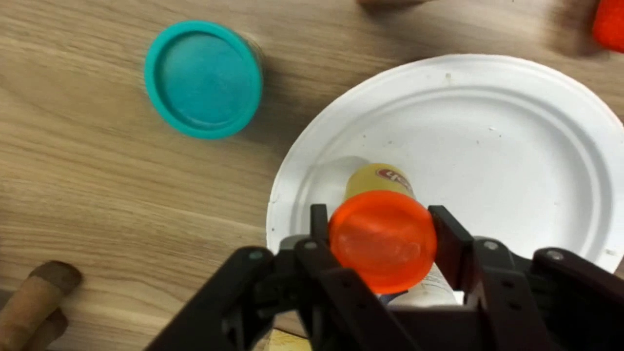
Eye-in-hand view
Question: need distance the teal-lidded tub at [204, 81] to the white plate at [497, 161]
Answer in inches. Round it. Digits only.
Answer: 7

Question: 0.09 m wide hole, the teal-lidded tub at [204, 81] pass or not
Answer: Yes

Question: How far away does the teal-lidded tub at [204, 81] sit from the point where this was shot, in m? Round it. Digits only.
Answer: 0.16

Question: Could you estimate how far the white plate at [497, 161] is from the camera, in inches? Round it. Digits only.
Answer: 9

